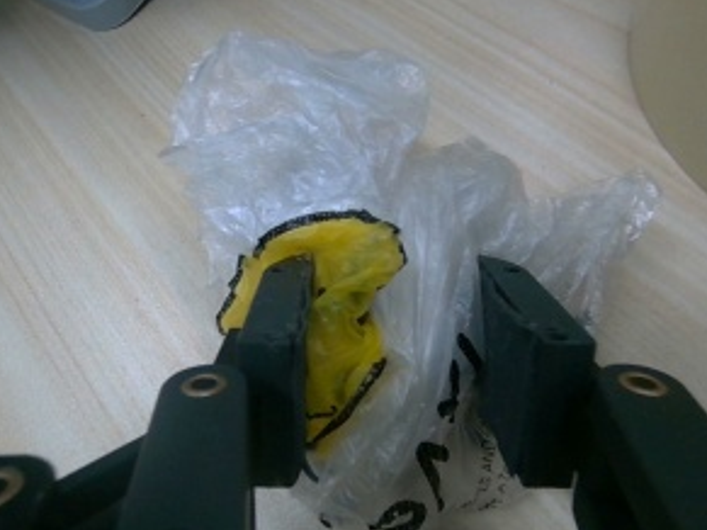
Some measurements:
Q1. Which is closer to the camera if you compare the spot at pixel (465, 115) and the spot at pixel (538, 468)?
A1. the spot at pixel (538, 468)

Q2. The spot at pixel (623, 159) or the spot at pixel (552, 344), farther from camera?
A2. the spot at pixel (623, 159)

Q3. What depth does the camera see the spot at pixel (190, 402) at in cm? Round it.
A3. around 6 centimeters

Q4. How far back from the lens is the spot at pixel (120, 249) in cm? Round it.
A4. around 14 centimeters

Q5. Distance from the spot at pixel (190, 402) to the spot at pixel (538, 468) in cm? Round it.
A5. around 5 centimeters

Q6. Give me the range from the camera to the spot at pixel (603, 307). Use cm. Round it.
A6. around 11 centimeters

Q7. Find the distance between the spot at pixel (623, 159) and the spot at pixel (465, 115). Use cm. Round it.
A7. around 4 centimeters

Q8. Please give distance of the spot at pixel (603, 307) from the spot at pixel (552, 344). Use cm. Round it.
A8. around 4 centimeters

